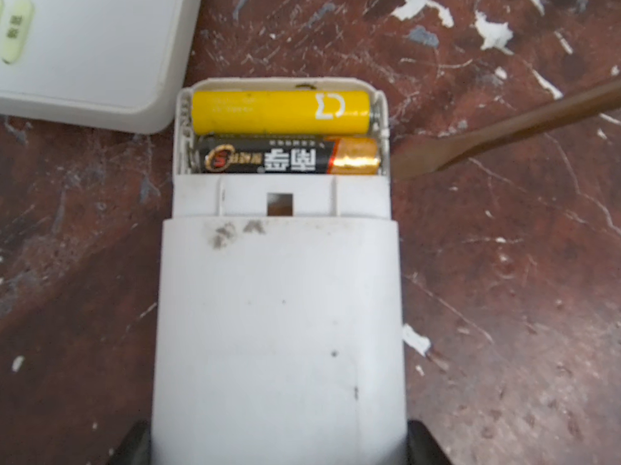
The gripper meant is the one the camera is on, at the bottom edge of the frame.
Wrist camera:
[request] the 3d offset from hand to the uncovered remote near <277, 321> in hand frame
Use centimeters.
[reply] 0.0 centimeters to the left, 2.9 centimeters up and 0.6 centimeters forward, gripper frame.
